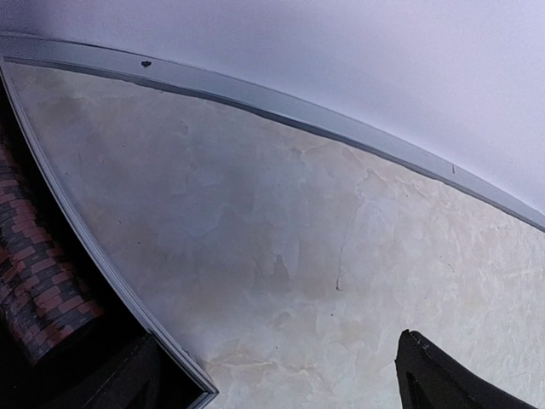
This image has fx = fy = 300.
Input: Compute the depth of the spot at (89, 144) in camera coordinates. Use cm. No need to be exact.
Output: 14 cm.
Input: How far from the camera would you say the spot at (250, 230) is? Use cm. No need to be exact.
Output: 16 cm.
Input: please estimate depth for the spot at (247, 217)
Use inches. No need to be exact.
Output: 6 in.
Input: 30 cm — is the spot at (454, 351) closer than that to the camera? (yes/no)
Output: Yes.
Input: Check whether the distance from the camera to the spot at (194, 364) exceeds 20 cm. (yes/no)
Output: No.
